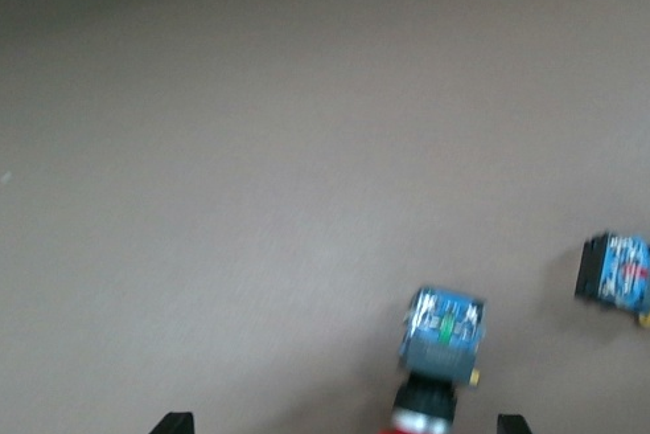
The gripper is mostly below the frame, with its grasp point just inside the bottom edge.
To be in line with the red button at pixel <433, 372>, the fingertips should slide 3.6 cm right.
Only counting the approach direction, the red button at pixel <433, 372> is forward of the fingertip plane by 7.7 cm.
